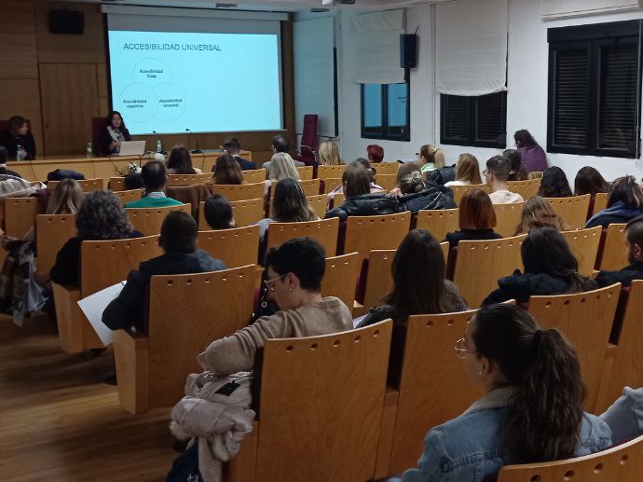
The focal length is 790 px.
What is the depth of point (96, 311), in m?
3.82
